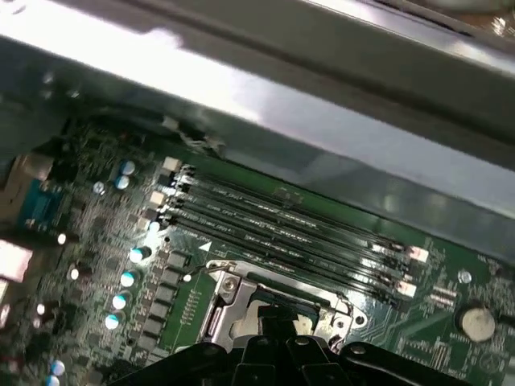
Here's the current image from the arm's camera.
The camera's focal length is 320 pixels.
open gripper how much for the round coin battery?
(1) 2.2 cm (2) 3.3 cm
1
